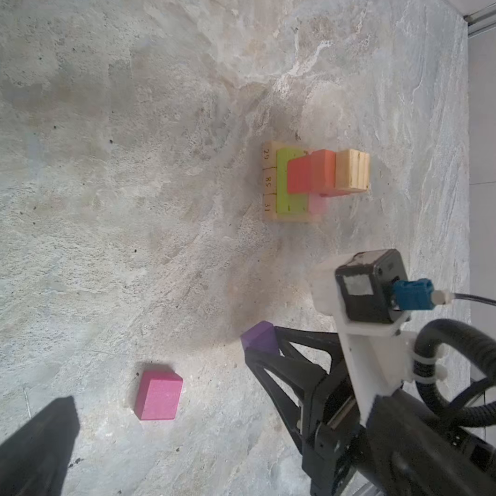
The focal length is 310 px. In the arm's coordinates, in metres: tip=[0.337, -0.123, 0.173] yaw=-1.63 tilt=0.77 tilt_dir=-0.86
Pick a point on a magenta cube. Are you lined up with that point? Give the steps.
Magenta cube: pixel (162, 383)
Going straight down, the gripper lands at: (88, 318)
Offset right in the image: about 0.052 m
Offset up in the image: about -0.052 m
Image right, in the arm's axes = (cos(yaw), sin(yaw)) = (cos(-1.63), sin(-1.63)) = (-0.059, -0.998)
Image up, in the arm's axes = (-sin(yaw), cos(yaw)) = (0.998, -0.059)
Move = offset right * image right + offset up * image up = 0.052 * (-0.059, -0.998) + (-0.052) * (0.998, -0.059) = (-0.055, -0.049) m
Goal = tip + move = (0.337, -0.123) + (-0.055, -0.049) = (0.282, -0.172) m
Distance to move = sqrt((-0.055)^2 + (-0.049)^2) = 0.074 m
Lined up (within 0.02 m)? 0.074 >= 0.02, so no
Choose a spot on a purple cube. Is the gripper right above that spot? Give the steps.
Purple cube: pixel (259, 338)
Going straight down, the gripper lands at: (88, 318)
Offset right in the image: about 0.138 m
Offset up in the image: about -0.030 m
Image right, in the arm's axes = (cos(yaw), sin(yaw)) = (cos(-1.63), sin(-1.63)) = (-0.059, -0.998)
Image up, in the arm's axes = (-sin(yaw), cos(yaw)) = (0.998, -0.059)
Move = offset right * image right + offset up * image up = 0.138 * (-0.059, -0.998) + (-0.030) * (0.998, -0.059) = (-0.038, -0.136) m
Goal = tip + move = (0.337, -0.123) + (-0.038, -0.136) = (0.299, -0.259) m
Distance to move = sqrt((-0.038)^2 + (-0.136)^2) = 0.141 m
Lined up (within 0.02 m)? 0.141 >= 0.02, so no
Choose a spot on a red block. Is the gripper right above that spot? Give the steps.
Red block: pixel (299, 165)
Going straight down, the gripper lands at: (88, 318)
Offset right in the image: about 0.172 m
Offset up in the image: about 0.118 m
Image right, in the arm's axes = (cos(yaw), sin(yaw)) = (cos(-1.63), sin(-1.63)) = (-0.059, -0.998)
Image up, in the arm's axes = (-sin(yaw), cos(yaw)) = (0.998, -0.059)
Move = offset right * image right + offset up * image up = 0.172 * (-0.059, -0.998) + 0.118 * (0.998, -0.059) = (0.108, -0.179) m
Goal = tip + move = (0.337, -0.123) + (0.108, -0.179) = (0.445, -0.302) m
Distance to move = sqrt(0.108^2 + (-0.179)^2) = 0.209 m
Lined up (within 0.02 m)? 0.209 >= 0.02, so no
